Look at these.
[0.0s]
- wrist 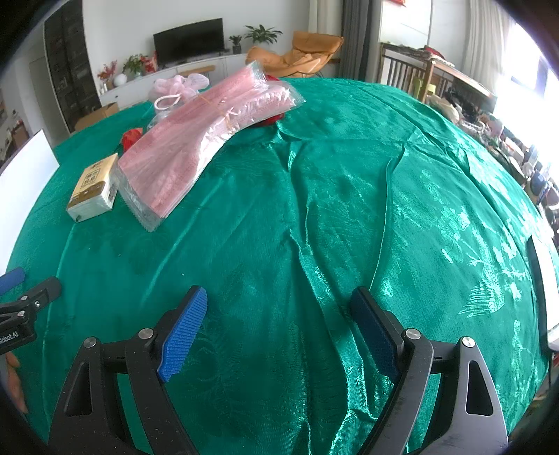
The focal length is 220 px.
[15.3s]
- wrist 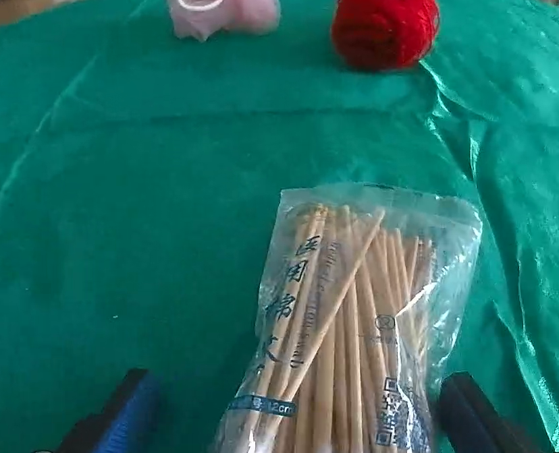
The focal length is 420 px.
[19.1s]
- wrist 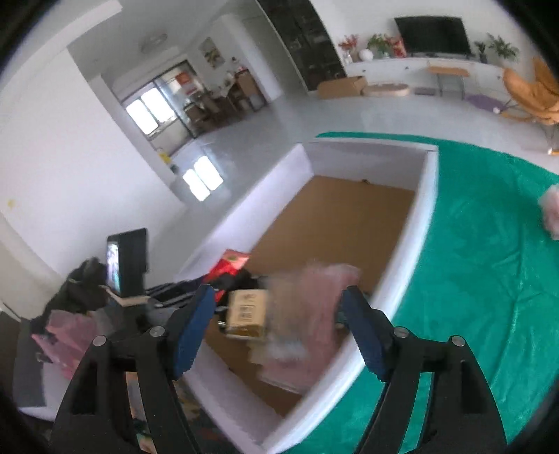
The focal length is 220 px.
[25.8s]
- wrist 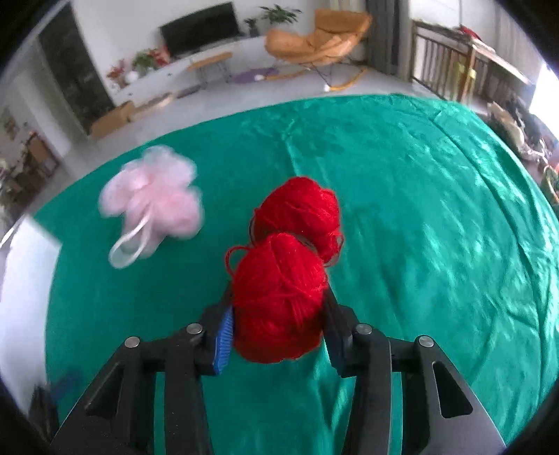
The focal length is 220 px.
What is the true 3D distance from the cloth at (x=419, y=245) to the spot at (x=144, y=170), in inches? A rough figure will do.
10 inches

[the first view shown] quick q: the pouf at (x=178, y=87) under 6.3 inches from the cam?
no

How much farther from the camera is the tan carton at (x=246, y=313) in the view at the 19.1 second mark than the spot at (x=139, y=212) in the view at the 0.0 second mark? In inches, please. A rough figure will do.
4 inches

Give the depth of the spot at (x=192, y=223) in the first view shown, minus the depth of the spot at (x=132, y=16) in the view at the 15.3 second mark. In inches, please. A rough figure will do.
-8 inches

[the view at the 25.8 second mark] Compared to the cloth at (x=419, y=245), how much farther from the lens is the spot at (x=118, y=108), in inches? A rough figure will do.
63 inches

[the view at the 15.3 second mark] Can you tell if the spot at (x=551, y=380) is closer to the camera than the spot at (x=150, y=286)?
yes

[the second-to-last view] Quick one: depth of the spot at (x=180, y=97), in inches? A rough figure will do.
147 inches

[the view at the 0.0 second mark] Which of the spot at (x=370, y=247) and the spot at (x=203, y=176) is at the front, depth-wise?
the spot at (x=370, y=247)

